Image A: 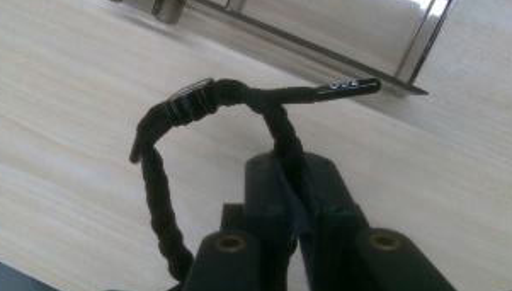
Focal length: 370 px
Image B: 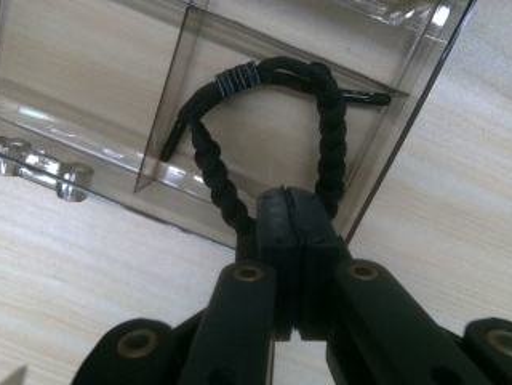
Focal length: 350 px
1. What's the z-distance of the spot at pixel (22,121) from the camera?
Approximately 13.5 cm.
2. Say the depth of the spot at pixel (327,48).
Approximately 12.2 cm.
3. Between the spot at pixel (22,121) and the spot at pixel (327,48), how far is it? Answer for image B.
Approximately 11.9 cm.
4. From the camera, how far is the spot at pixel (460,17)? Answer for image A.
Approximately 14.8 cm.
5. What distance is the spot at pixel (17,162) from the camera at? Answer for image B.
Approximately 11.7 cm.
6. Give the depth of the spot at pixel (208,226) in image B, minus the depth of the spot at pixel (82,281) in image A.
-3.8 cm.
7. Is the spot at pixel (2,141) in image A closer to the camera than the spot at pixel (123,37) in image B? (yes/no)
No.
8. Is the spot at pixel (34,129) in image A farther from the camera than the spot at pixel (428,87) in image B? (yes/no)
Yes.
